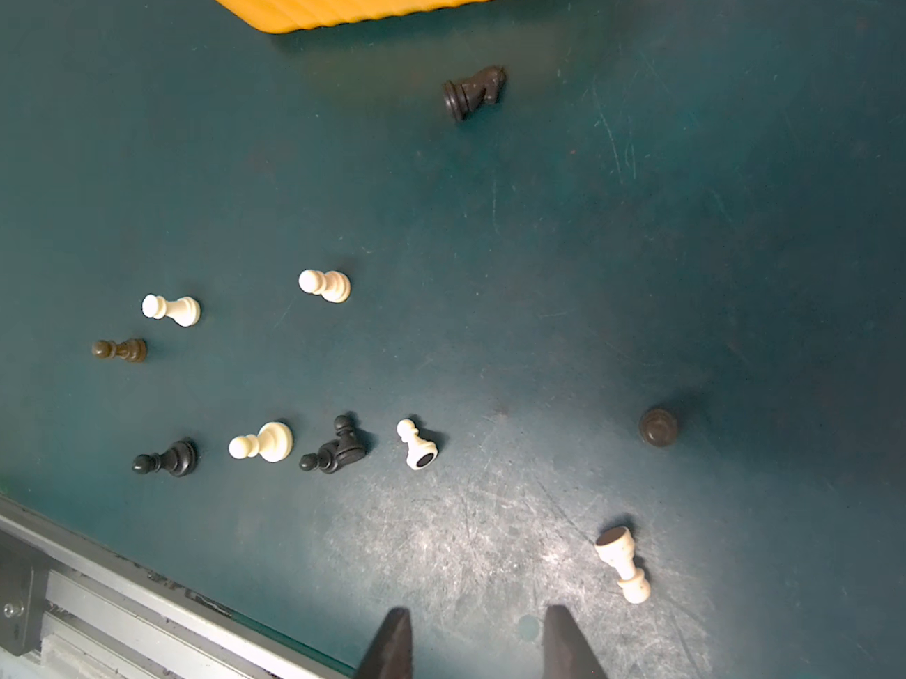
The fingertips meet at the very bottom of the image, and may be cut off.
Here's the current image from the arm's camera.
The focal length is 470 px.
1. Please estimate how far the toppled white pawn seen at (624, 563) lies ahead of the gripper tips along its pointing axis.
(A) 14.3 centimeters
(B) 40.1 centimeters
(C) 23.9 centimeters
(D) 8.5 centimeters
(D) 8.5 centimeters
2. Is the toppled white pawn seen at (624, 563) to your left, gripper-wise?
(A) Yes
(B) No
(B) No
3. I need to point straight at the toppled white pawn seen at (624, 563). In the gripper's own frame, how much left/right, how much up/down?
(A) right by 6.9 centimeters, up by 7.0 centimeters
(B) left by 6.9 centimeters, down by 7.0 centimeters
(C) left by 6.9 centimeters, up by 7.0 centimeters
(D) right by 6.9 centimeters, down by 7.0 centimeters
(D) right by 6.9 centimeters, down by 7.0 centimeters
